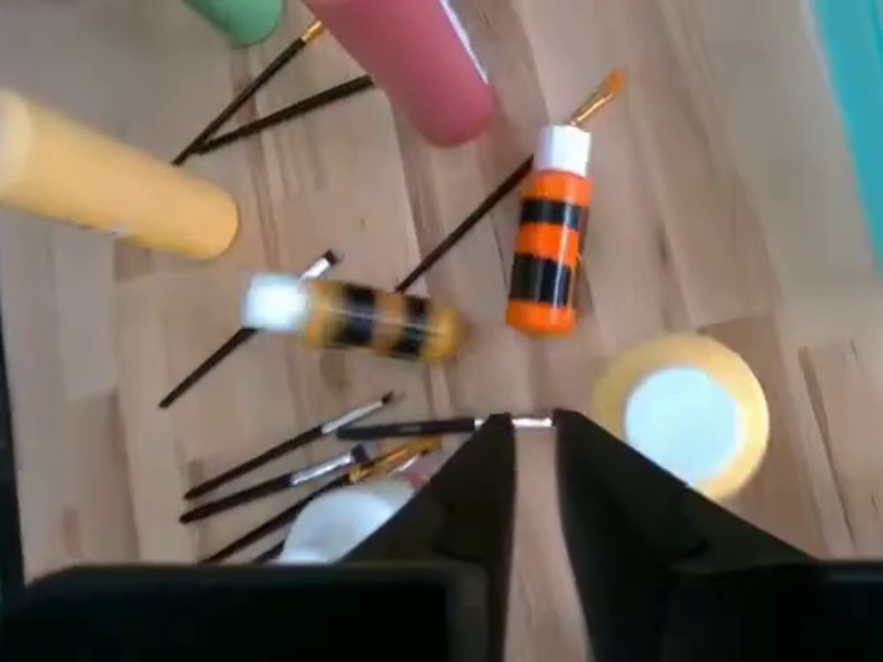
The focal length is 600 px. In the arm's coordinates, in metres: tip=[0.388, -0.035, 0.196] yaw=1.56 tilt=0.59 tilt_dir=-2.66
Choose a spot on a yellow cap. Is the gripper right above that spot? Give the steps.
Yellow cap: at (683, 414)
Going straight down, the gripper lands at: (628, 425)
Gap right in the picture ≈ 0.025 m
Gap up in the picture ≈ 0.004 m
Picture right, in the arm's axes = (cos(yaw), sin(yaw)) = (cos(1.56), sin(1.56)) = (0.011, 1.000)
Picture up, in the arm's axes = (-sin(yaw), cos(yaw)) = (-1.000, 0.011)
Move = gap right * picture right + gap up * picture up = 0.025 * (0.011, 1.000) + 0.004 * (-1.000, 0.011) = (-0.004, 0.025) m
Goal = tip + move = (0.388, -0.035) + (-0.004, 0.025) = (0.384, -0.010) m
Distance to move = sqrt((-0.004)^2 + 0.025^2) = 0.025 m
Lined up (within 0.02 m)? 0.025 >= 0.02, so no
